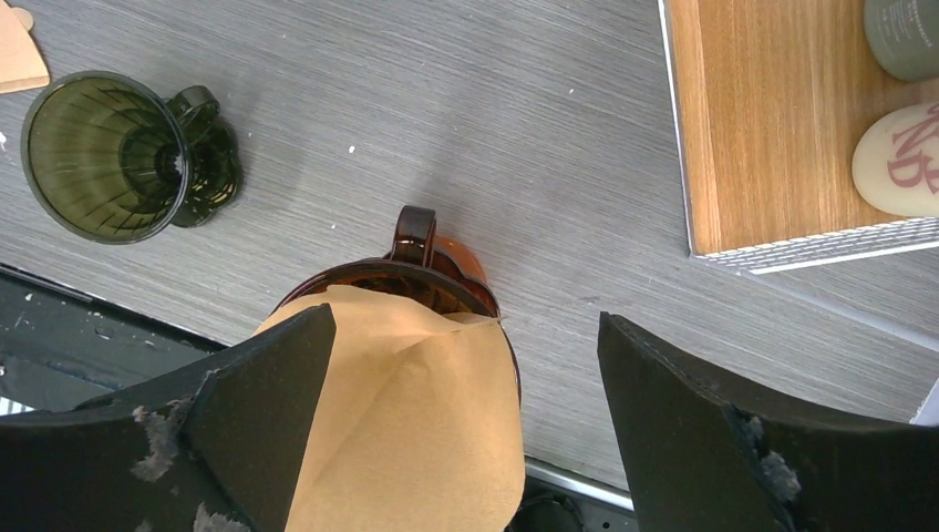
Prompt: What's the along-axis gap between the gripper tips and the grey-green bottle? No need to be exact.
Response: 23 cm.

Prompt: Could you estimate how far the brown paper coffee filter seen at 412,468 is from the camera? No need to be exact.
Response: 18 cm.

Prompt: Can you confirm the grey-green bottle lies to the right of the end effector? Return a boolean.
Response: True

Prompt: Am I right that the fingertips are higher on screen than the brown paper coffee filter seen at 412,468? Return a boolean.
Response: True.

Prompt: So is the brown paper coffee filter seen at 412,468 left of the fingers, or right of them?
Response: Left.

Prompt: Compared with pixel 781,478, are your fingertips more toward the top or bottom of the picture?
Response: Top.

